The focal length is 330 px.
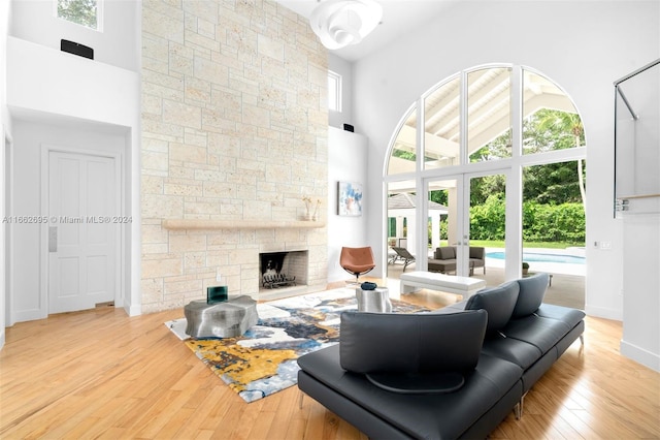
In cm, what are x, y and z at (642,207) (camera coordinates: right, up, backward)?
(293, 12, -311)

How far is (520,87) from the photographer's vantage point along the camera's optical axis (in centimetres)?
541

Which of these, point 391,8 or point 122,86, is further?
point 391,8

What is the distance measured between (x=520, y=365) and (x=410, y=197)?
5123 millimetres

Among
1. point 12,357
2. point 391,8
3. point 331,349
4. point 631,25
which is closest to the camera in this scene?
point 331,349

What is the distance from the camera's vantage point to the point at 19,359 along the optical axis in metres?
3.06

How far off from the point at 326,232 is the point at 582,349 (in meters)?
4.37

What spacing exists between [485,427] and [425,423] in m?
0.43

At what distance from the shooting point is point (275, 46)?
599 cm

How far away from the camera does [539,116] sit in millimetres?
5191

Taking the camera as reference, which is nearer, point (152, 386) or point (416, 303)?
point (152, 386)

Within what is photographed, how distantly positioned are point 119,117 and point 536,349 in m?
5.27

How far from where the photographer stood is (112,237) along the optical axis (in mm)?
4996

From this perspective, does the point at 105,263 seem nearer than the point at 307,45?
Yes

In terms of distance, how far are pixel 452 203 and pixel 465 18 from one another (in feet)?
11.0

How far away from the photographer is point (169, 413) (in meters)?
2.24

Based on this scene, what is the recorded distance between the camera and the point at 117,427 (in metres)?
2.09

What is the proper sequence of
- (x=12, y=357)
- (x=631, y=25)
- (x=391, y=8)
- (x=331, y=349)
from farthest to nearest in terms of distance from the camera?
(x=391, y=8), (x=631, y=25), (x=12, y=357), (x=331, y=349)

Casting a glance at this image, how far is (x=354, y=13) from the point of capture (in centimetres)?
394

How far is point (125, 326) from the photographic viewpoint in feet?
13.2

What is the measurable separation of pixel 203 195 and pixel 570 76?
565cm

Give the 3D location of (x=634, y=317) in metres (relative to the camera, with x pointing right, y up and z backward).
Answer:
(2.86, -0.92, -3.12)

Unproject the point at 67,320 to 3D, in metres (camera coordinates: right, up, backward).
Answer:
(-3.38, -1.30, -4.28)
